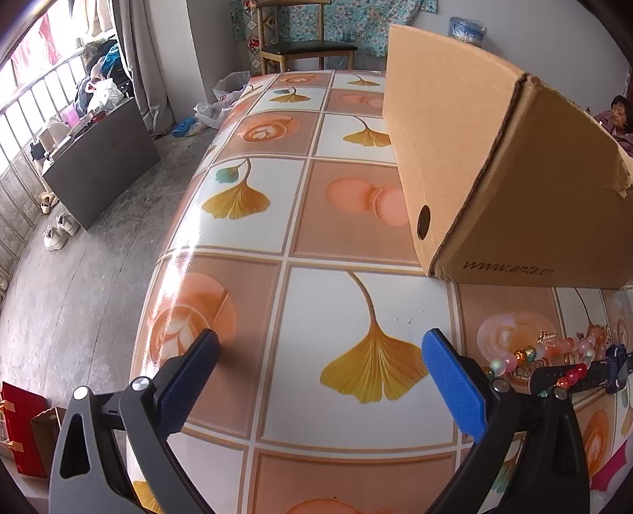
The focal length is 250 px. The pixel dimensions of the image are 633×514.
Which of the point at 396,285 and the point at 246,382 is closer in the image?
the point at 246,382

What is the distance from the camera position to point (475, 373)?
0.07m

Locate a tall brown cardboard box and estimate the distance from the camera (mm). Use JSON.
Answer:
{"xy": [499, 163], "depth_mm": 60}

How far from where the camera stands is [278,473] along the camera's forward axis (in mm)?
76

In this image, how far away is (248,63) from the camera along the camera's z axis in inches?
48.97

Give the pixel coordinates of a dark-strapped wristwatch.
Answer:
(592,371)

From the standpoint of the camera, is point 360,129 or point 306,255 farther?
point 360,129

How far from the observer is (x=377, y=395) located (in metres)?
0.10

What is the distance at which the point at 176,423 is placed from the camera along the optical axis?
0.06 meters

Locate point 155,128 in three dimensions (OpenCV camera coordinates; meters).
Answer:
(-0.987, -0.798, 1.136)

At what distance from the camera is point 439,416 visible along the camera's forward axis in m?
0.09

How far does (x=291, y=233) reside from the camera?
14.7cm

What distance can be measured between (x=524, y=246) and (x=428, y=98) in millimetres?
92

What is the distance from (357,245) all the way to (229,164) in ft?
0.43

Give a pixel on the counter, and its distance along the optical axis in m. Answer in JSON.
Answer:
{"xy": [253, 300], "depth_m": 0.123}

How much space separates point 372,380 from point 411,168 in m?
0.13

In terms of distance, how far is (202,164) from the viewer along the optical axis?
211 millimetres

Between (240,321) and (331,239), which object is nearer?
(240,321)

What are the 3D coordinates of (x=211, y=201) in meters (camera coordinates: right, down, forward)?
(-0.076, -0.041, 0.166)

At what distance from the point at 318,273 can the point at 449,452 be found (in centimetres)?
11.7
